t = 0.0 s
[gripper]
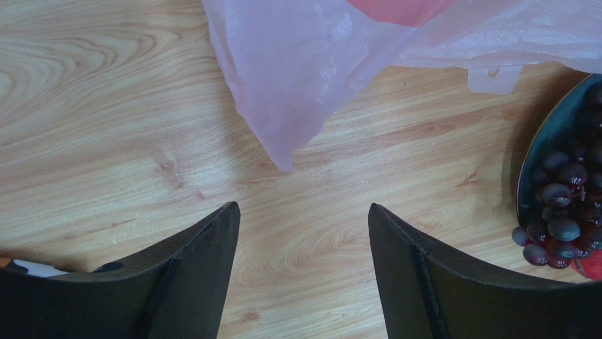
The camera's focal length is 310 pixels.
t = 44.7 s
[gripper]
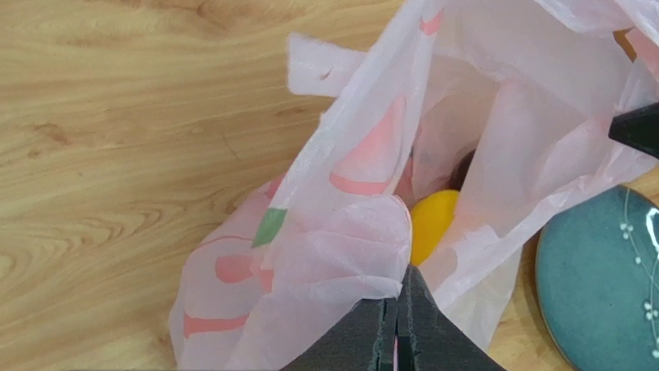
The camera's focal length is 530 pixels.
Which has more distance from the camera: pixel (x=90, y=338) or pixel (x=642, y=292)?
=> Pixel (x=642, y=292).
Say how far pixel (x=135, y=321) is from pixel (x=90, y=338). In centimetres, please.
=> 3.0 cm.
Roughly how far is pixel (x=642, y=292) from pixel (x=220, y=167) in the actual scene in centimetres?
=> 44.0 cm.
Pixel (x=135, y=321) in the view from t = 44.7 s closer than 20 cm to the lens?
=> No.
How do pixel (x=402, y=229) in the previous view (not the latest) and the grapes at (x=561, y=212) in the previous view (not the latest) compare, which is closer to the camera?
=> Pixel (x=402, y=229) in the previous view (not the latest).
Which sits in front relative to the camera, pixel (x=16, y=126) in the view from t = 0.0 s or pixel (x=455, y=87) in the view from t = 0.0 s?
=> Pixel (x=16, y=126) in the view from t = 0.0 s.
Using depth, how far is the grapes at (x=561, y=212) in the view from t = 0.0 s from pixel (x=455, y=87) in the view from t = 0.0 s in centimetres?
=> 13.8 cm.
